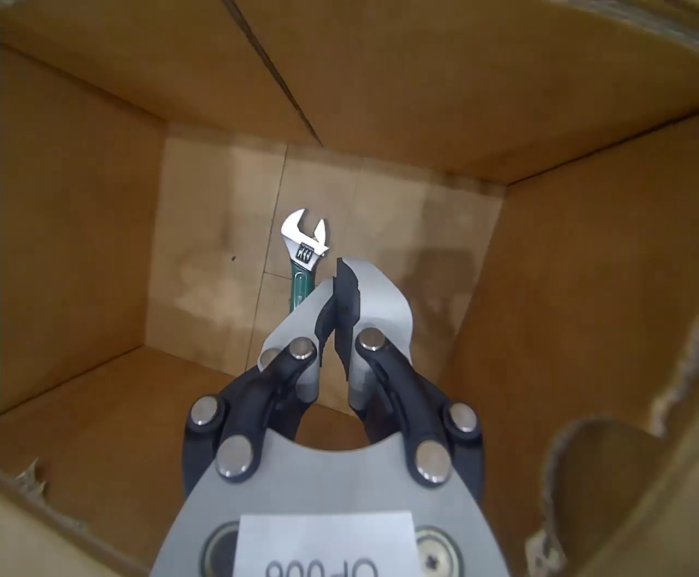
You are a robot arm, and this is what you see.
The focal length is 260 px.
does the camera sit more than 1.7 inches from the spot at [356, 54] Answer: Yes
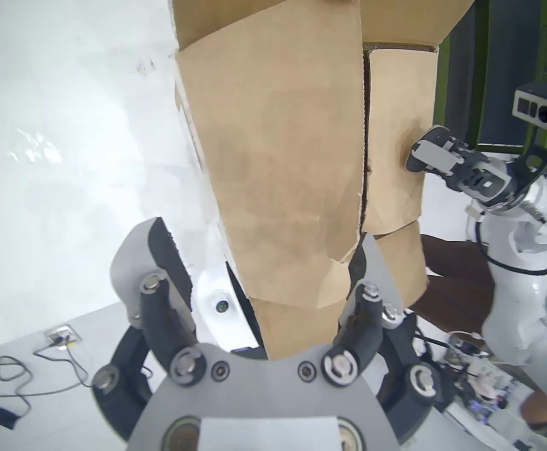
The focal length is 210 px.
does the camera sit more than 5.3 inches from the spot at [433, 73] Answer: Yes
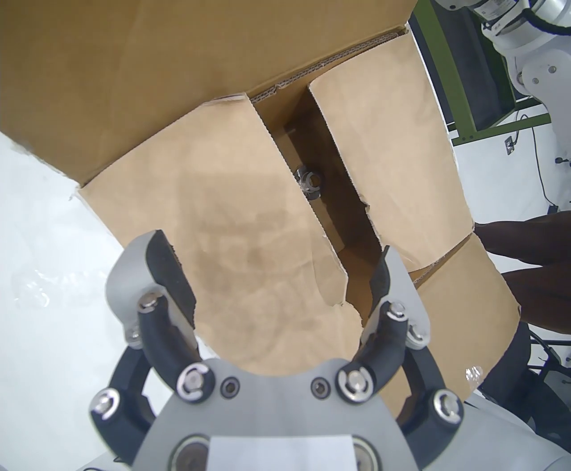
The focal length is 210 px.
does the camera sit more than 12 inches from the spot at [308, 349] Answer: No
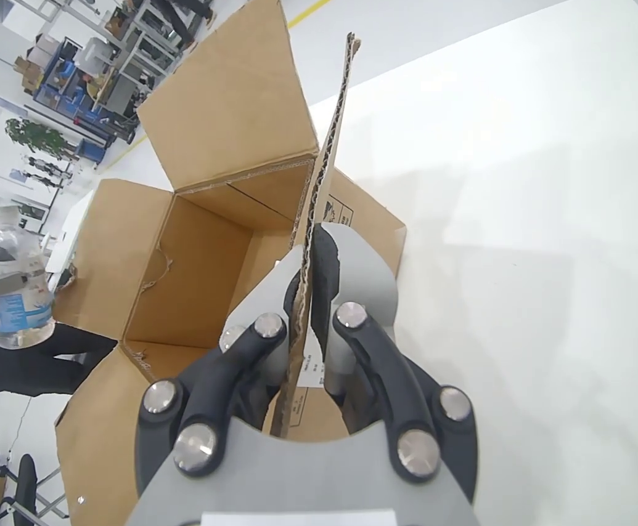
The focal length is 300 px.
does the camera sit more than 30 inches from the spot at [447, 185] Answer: No
